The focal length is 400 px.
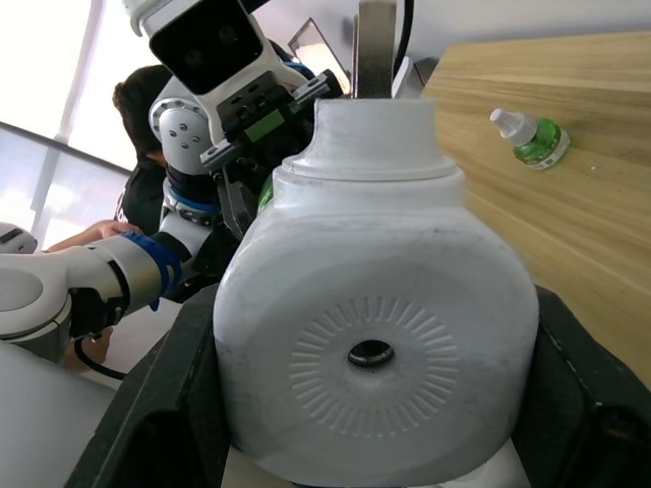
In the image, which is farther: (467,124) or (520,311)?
(467,124)

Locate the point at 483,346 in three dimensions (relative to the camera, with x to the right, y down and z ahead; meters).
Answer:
(0.027, 0.018, 0.067)

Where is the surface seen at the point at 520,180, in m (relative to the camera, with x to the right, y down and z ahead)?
(0.210, -0.067, 0.424)

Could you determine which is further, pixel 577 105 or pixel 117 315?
pixel 577 105

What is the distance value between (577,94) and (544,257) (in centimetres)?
18.1

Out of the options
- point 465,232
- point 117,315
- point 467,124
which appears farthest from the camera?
point 467,124

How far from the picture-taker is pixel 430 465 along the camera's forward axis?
75 millimetres

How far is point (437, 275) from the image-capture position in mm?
64

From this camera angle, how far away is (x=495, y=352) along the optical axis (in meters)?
0.067

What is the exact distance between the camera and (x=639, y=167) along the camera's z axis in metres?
0.320

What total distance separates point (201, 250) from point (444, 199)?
1.029 feet

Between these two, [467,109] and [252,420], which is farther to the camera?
[467,109]

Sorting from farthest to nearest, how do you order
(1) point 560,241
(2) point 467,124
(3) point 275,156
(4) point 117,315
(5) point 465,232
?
(2) point 467,124
(1) point 560,241
(4) point 117,315
(3) point 275,156
(5) point 465,232

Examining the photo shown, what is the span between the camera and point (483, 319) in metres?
0.066

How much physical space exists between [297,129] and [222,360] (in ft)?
0.473

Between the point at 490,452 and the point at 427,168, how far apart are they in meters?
0.055

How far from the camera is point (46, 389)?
226 millimetres

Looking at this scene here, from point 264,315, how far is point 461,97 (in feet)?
2.023

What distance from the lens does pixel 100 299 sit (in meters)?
0.287

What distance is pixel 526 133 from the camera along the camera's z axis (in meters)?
0.376

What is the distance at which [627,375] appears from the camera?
59 millimetres

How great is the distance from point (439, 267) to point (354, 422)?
34mm

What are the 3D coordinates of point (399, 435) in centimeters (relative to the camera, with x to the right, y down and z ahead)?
(1.4, 3.6, 7.4)
